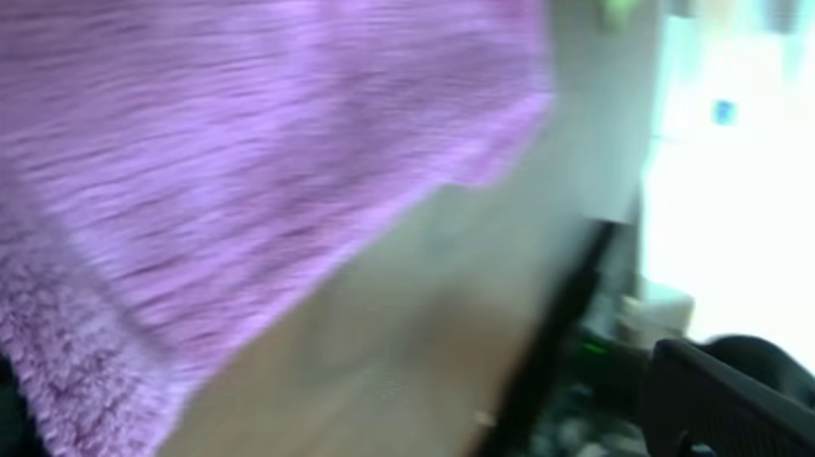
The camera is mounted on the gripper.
Query: How far off are the gripper fingertips from the cloth seen at (159, 52)?
Result: ~8.7 cm
